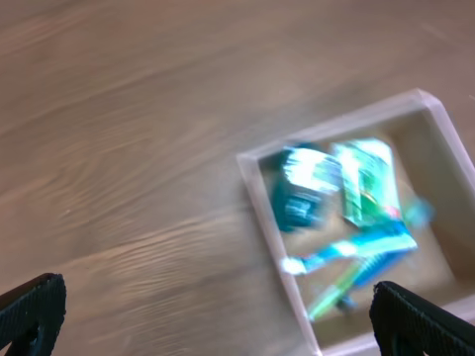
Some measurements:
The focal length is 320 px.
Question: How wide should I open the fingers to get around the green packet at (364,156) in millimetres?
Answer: 57

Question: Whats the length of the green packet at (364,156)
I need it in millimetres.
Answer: 94

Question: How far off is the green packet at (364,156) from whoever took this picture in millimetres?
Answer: 364

